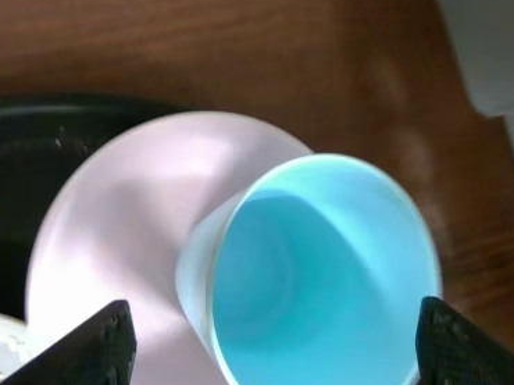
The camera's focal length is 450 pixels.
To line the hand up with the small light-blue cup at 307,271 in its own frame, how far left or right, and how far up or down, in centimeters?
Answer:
Move the gripper 1.3 centimeters to the right and 5.5 centimeters down.
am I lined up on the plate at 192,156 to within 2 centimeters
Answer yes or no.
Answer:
No
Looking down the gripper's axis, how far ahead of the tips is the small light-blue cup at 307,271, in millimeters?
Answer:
83 millimeters along the approach axis.
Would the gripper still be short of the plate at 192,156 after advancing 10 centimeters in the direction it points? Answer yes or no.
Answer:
No
